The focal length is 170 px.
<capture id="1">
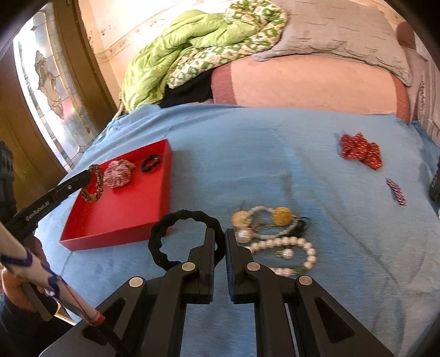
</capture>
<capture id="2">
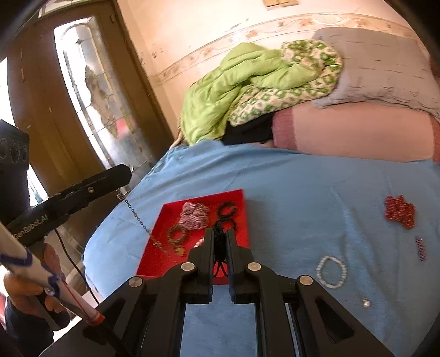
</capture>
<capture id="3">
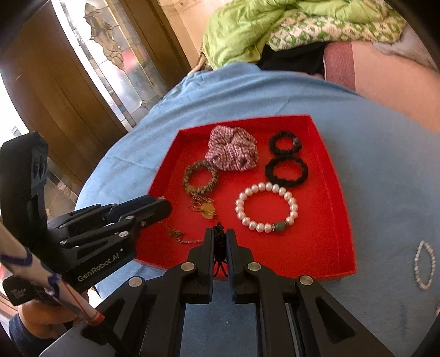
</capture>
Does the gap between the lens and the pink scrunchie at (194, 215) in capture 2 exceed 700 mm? No
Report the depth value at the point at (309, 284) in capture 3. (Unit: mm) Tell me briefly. 62 mm.
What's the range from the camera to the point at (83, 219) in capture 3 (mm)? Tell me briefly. Roughly 127 mm from the viewpoint.
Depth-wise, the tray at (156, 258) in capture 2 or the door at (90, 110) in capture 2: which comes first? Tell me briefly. The tray is in front.
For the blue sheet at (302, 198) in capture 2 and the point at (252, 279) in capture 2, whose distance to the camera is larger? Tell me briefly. It's the blue sheet at (302, 198) in capture 2.
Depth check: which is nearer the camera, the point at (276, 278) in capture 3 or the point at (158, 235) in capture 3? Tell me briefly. The point at (276, 278) in capture 3.
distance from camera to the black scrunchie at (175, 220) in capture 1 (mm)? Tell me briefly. The black scrunchie at (175, 220) in capture 1 sits about 128 mm away.
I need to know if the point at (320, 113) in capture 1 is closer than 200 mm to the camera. No
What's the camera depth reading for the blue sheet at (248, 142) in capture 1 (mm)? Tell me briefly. Maybe 346 mm.
